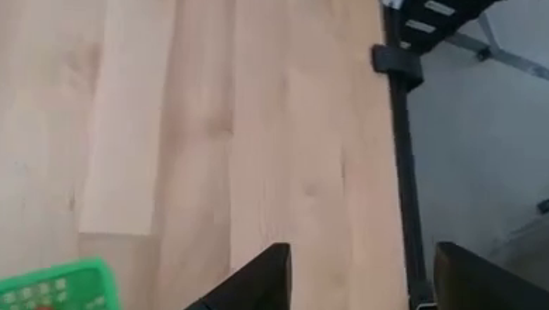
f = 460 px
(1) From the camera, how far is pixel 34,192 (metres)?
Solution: Its depth is about 0.278 metres.
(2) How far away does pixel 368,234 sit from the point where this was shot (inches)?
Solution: Looks like 14.2 inches.
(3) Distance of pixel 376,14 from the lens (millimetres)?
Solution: Around 453 millimetres.
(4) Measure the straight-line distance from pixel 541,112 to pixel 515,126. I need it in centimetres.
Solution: Somewhere around 23.2 centimetres.
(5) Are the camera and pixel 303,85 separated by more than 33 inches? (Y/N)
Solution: N
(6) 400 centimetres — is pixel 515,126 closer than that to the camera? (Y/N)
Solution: Y
